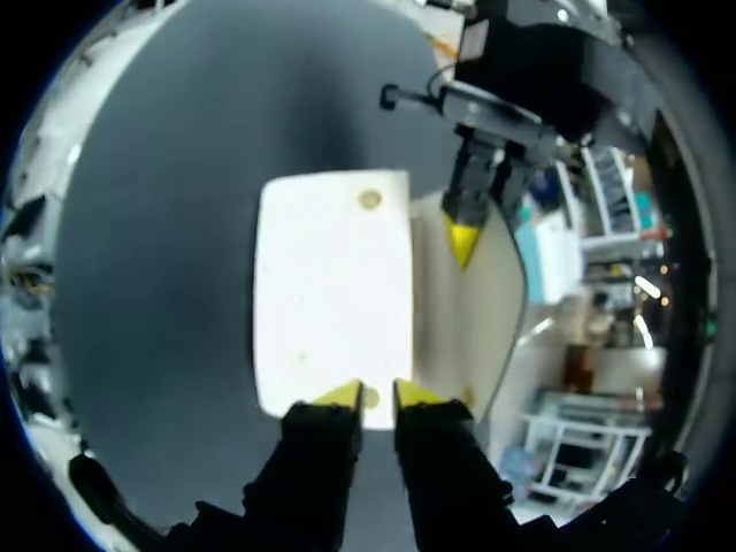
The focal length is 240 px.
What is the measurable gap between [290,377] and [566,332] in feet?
12.94

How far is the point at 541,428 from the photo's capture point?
92.66 inches

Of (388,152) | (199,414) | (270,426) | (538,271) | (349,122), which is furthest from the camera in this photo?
(538,271)

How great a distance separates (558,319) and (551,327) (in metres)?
0.17

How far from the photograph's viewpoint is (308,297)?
0.607 feet

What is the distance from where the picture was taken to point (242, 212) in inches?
8.21

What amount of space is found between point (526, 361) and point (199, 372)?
122.84 inches

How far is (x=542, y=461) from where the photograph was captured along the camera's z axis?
221.4 centimetres

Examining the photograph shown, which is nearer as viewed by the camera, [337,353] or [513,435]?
[337,353]

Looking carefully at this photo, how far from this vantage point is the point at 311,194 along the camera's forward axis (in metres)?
0.19

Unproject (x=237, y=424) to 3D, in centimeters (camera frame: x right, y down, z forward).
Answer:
(-14.2, 13.9, 18.7)

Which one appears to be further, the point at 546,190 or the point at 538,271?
the point at 546,190

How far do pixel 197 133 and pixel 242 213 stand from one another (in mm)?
118

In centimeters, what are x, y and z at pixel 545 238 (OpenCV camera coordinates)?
(108.1, -31.1, 131.1)

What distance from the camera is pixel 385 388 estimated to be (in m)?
0.17

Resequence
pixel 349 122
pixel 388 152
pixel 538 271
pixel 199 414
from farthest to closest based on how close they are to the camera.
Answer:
pixel 538 271 > pixel 388 152 > pixel 349 122 > pixel 199 414

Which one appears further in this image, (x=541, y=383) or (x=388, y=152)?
(x=541, y=383)

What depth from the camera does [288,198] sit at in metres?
0.20

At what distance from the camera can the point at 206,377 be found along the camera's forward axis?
17.6 centimetres

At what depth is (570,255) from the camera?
1.21 meters

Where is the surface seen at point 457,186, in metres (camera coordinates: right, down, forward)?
(0.048, -0.062, 0.138)

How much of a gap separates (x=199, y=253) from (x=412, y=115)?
16.03 inches

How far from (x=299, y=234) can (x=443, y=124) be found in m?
0.43
